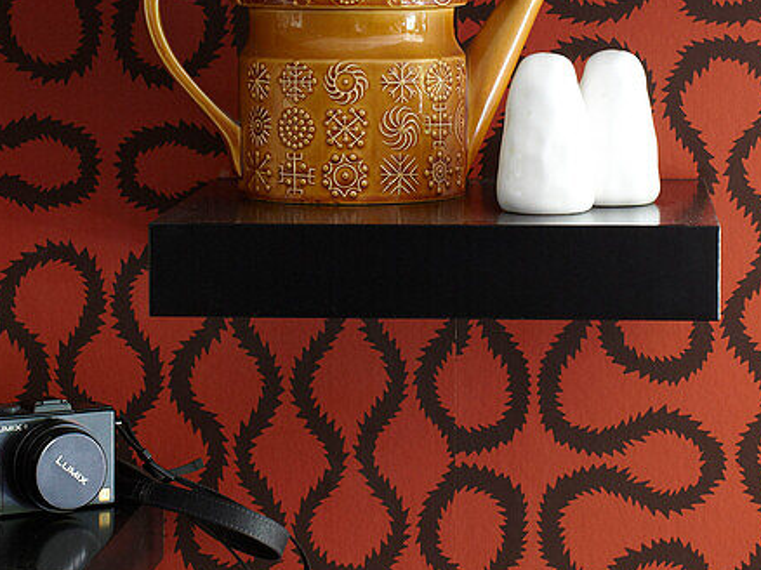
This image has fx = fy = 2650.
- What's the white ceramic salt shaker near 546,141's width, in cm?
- 5 cm
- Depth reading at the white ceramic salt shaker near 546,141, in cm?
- 165 cm
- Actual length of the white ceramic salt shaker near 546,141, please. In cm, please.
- 10 cm
